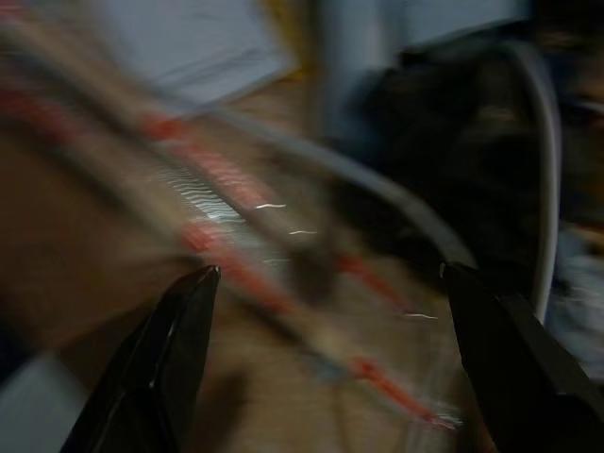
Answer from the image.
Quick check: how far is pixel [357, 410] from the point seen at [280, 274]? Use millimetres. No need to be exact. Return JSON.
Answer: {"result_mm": 69}
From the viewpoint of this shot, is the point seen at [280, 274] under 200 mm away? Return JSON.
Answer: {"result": true}
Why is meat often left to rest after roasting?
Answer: Resting lets the juices settle back through the meat so it stays moist when cut.
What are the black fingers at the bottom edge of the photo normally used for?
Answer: They are normally used for gripping and picking up objects.
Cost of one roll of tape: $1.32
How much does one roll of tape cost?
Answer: $1.32
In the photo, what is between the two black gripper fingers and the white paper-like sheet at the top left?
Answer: Long, pale strips with red sections lie between them.
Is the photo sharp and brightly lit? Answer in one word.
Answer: No
